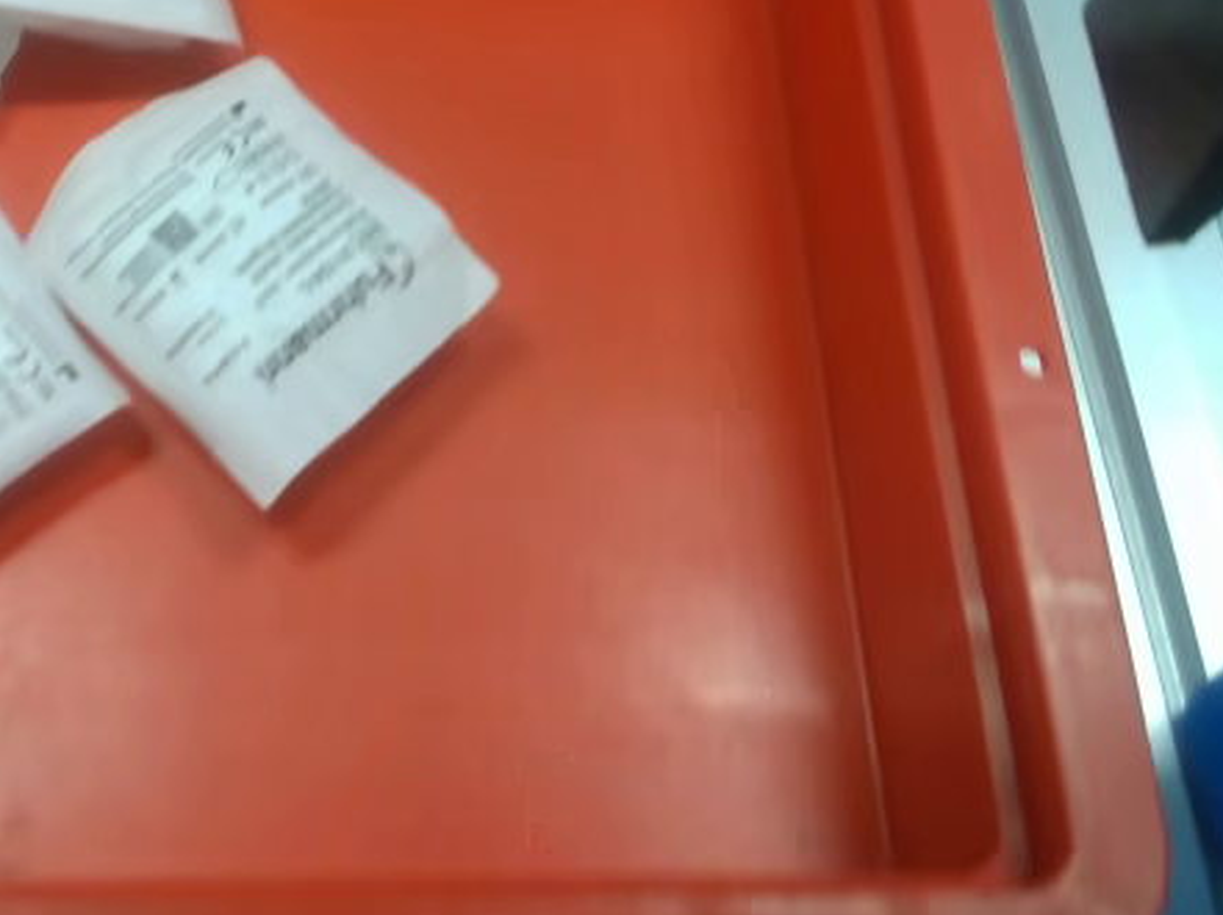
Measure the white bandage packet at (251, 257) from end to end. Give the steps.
Actual size ≈ 6.8 cm
Endpoints: (134, 373), (360, 151)
Size in pixels = √((360 - 134)² + (373 - 151)²) = 317 px
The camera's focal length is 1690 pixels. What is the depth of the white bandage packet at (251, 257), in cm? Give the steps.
Distance = focal length · actual size / size in pixels = 1690 · 6.8 / 317 = 36.3 cm
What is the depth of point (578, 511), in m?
0.360
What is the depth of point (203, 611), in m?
0.349
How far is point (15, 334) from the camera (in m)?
0.349
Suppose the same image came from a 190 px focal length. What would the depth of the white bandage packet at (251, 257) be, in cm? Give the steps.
Distance = focal length · actual size / size in pixels = 190 · 6.8 / 317 = 4.1 cm
